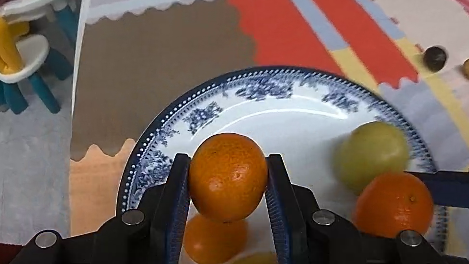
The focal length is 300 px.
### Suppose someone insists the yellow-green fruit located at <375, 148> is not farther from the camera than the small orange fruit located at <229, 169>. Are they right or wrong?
wrong

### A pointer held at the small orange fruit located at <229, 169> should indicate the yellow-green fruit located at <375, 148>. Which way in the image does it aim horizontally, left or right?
right

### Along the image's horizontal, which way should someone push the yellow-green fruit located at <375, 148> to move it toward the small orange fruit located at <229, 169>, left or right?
left

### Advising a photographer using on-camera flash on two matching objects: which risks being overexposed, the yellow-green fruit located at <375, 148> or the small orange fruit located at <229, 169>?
the small orange fruit

